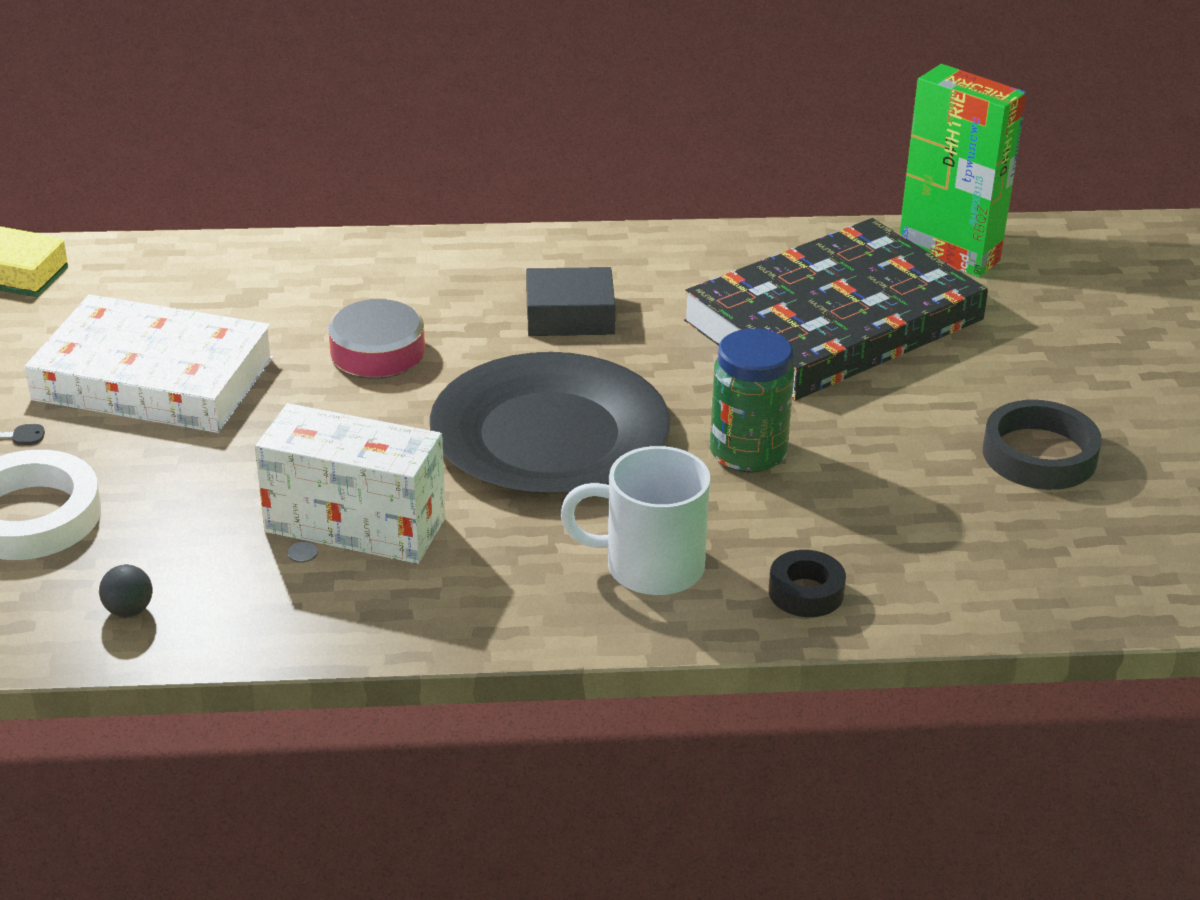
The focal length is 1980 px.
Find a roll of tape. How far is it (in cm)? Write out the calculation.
Pixel: (1039, 467)
Edge pixels: (985, 433), (1098, 455)
Apparent size = sqrt((1098 - 985)^2 + (455 - 433)^2) = 115 px
Real size: about 9.3 cm
Depth = focal length * real size / apparent size = 1980 * 9.3 / 115 = 160.1 cm
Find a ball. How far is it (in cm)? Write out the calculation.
Pixel: (125, 590)
Edge pixels: (99, 590), (152, 590)
Apparent size = 152 - 99 = 53 px
Real size: about 3.8 cm
Depth = focal length * real size / apparent size = 1980 * 3.8 / 53 = 142.0 cm
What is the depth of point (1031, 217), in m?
2.002
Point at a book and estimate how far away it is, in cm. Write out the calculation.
Pixel: (150, 363)
Edge pixels: (43, 345), (255, 380)
Apparent size = sqrt((255 - 43)^2 + (380 - 345)^2) = 215 px
Real size: about 18.6 cm
Depth = focal length * real size / apparent size = 1980 * 18.6 / 215 = 171.3 cm
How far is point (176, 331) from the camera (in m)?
1.748
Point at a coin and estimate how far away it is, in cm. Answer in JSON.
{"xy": [302, 552], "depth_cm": 155.7}
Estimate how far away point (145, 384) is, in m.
1.682
